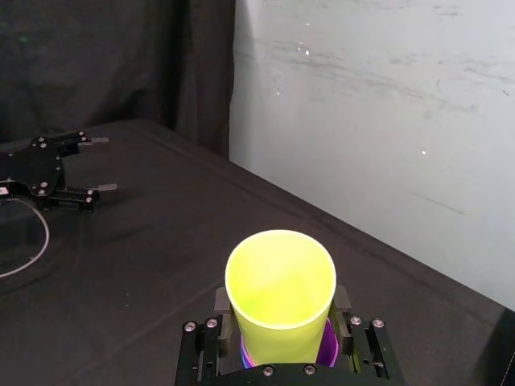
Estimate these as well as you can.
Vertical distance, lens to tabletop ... 27.9 cm
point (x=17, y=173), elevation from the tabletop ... 12.1 cm
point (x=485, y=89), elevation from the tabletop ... 17.1 cm
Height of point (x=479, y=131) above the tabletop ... 10.6 cm
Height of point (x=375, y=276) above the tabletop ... 0.0 cm
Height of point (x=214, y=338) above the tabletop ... 15.7 cm
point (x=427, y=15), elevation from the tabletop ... 26.7 cm
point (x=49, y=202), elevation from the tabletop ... 9.7 cm
